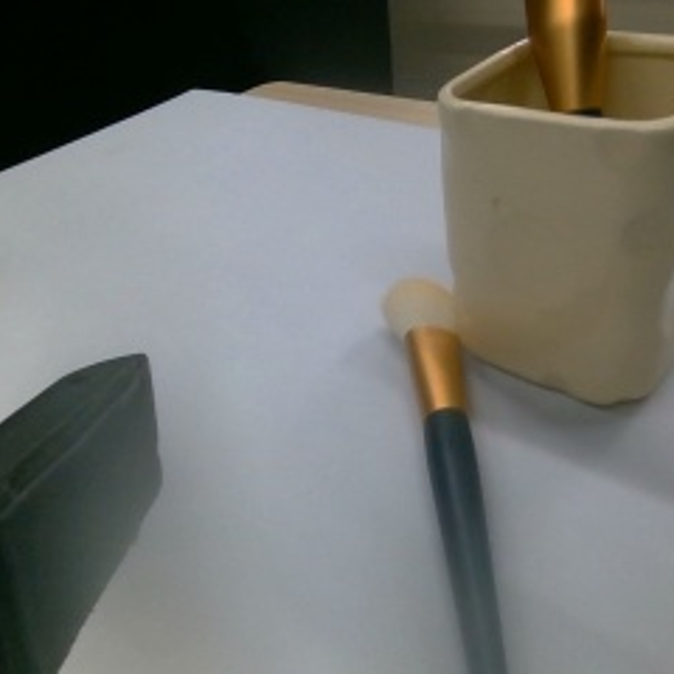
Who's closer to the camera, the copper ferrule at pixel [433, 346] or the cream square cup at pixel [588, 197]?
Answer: cream square cup
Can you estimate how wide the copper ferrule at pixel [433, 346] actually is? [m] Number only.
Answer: 0.017
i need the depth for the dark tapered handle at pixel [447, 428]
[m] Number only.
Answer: 0.209
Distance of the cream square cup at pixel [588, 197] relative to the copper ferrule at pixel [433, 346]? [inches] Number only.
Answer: 3.6
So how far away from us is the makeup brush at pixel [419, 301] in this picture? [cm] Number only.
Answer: 25.8
